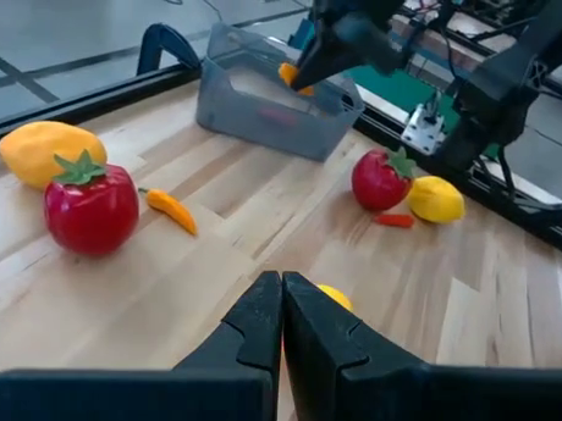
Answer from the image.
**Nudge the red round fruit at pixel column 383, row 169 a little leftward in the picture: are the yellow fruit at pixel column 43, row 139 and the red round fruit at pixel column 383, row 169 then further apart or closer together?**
Closer together.

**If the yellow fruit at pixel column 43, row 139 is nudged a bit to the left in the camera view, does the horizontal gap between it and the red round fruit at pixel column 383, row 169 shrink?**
No.

